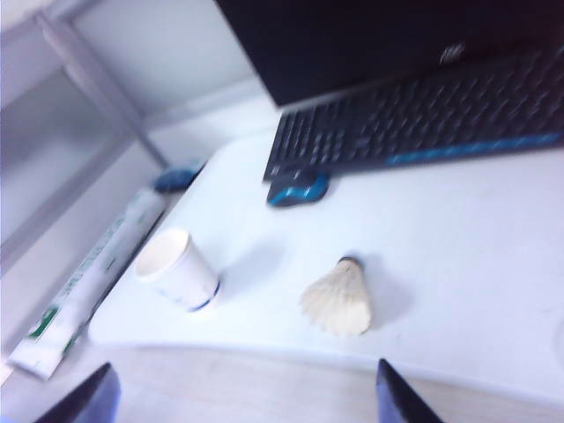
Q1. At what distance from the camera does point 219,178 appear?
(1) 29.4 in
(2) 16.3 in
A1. 1

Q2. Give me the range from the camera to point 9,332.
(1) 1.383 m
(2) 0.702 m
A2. 2

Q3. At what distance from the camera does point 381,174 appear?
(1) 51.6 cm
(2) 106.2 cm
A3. 1

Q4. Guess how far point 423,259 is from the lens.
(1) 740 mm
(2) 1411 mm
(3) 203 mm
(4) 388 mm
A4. 4

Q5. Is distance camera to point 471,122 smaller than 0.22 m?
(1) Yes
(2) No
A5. 2

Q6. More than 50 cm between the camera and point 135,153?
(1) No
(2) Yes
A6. 2

